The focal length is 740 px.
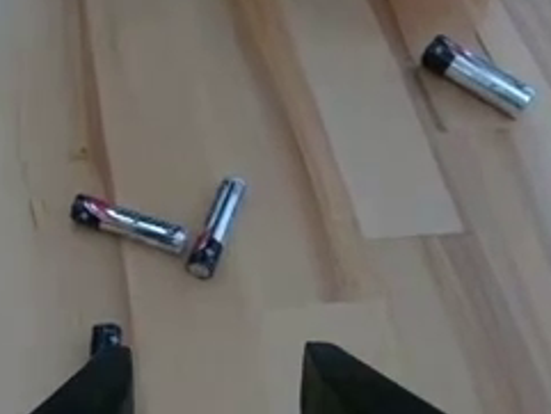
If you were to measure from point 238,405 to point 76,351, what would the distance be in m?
0.057

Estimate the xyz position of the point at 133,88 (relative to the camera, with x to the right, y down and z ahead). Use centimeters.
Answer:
(-6.1, -5.1, 31.6)

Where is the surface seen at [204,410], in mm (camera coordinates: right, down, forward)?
(-23, 66, 241)

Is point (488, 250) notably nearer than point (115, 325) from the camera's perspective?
No

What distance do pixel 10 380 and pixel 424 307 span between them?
0.492ft

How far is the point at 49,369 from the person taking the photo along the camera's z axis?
23.5cm

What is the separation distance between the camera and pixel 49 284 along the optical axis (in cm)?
25.3

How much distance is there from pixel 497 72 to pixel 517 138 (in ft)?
0.101

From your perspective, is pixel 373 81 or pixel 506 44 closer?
pixel 373 81

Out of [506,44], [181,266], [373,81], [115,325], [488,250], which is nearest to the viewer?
[115,325]

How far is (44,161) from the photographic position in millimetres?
283

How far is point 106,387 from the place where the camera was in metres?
0.085

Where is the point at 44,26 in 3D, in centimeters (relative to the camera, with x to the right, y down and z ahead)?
(-10.3, -8.1, 32.5)

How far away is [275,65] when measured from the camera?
13.50 inches

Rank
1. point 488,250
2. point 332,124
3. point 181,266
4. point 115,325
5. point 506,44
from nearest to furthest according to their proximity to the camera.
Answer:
point 115,325 < point 181,266 < point 488,250 < point 332,124 < point 506,44

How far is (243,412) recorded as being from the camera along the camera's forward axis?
0.244m

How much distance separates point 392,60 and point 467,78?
0.110ft

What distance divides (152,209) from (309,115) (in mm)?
86

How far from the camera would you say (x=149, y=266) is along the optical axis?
267mm

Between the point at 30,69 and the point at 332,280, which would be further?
the point at 30,69

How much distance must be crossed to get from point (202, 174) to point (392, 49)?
122 millimetres

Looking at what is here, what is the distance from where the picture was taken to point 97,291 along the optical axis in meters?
0.256

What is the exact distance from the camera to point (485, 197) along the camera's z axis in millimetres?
324
